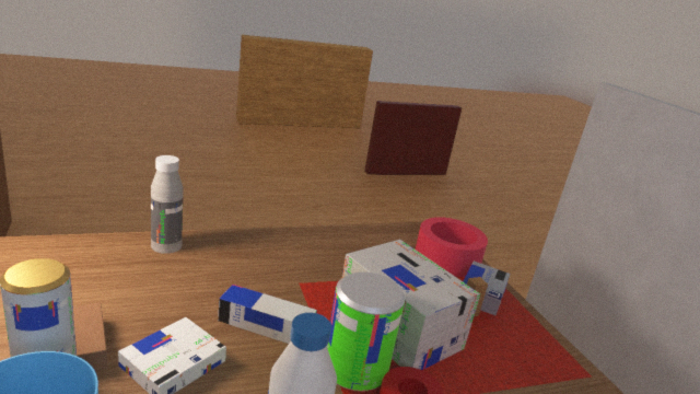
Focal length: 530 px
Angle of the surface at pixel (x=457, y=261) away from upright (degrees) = 0
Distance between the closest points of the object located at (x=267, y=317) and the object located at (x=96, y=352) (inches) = 4.9
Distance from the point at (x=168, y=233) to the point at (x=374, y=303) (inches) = 14.1
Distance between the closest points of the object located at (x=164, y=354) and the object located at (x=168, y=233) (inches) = 7.0
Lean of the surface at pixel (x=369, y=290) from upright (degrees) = 90
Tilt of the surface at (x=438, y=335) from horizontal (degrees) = 90
